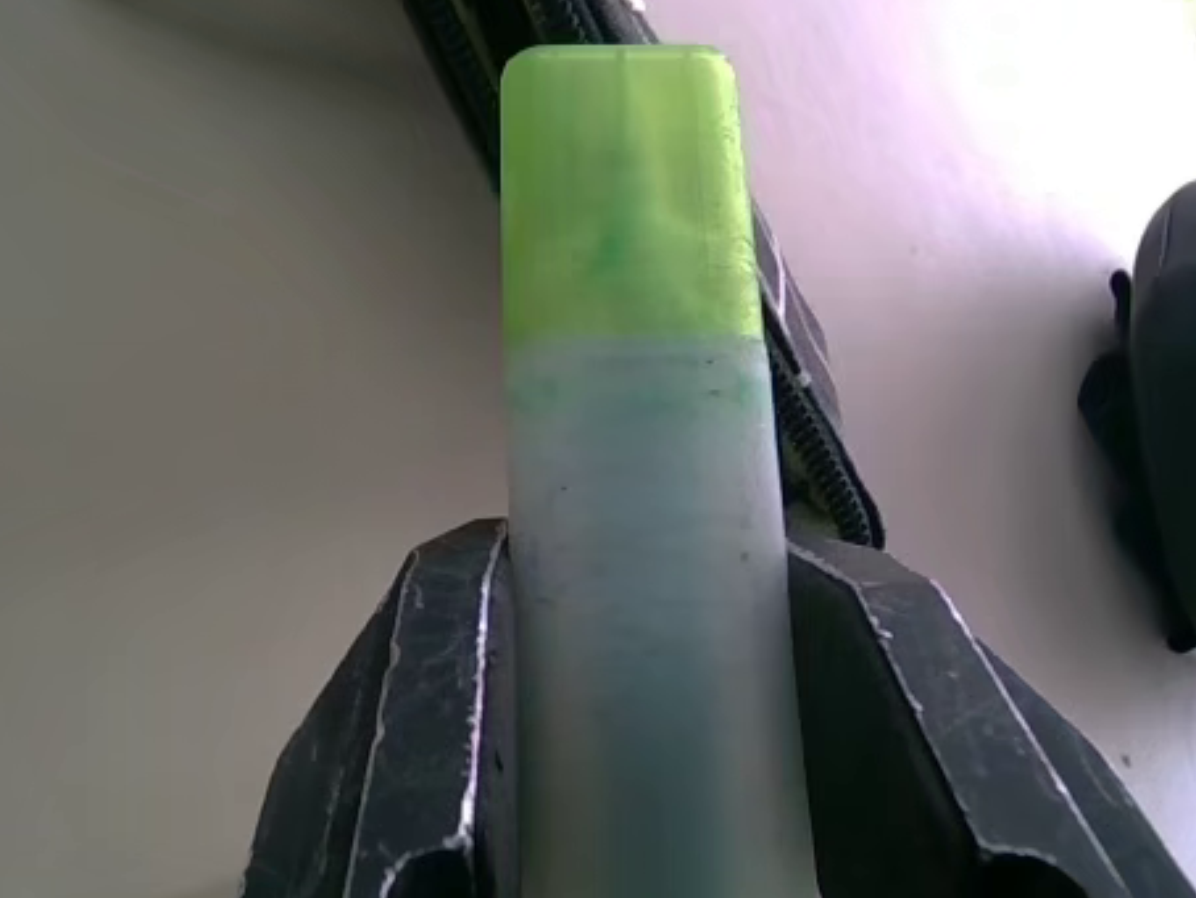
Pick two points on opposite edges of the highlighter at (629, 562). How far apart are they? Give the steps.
Real span ≈ 2.3 cm
Edges: (515, 566), (786, 558)
Span in the image = √((786 − 515)² + (566 − 558)²) = 271 px
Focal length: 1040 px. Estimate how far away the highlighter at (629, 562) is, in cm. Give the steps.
Distance from the camera = focal length × real span ÷ span in the image = 1040 × 2.3 ÷ 271 = 8.8 cm
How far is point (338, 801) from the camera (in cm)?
5.9
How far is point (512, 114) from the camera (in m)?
0.096
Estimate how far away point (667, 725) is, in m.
0.080
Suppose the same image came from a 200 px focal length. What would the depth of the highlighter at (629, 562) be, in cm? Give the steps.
Distance from the camera = focal length × real span ÷ span in the image = 200 × 2.3 ÷ 271 = 1.7 cm
